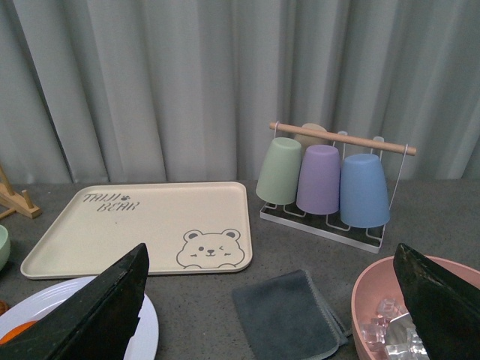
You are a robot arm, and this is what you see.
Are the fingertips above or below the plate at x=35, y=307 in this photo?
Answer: above
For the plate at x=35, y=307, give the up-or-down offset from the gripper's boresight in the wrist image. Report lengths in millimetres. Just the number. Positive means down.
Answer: +278
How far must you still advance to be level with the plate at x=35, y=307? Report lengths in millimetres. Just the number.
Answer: 188
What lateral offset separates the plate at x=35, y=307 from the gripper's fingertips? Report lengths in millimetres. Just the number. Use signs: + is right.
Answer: -288
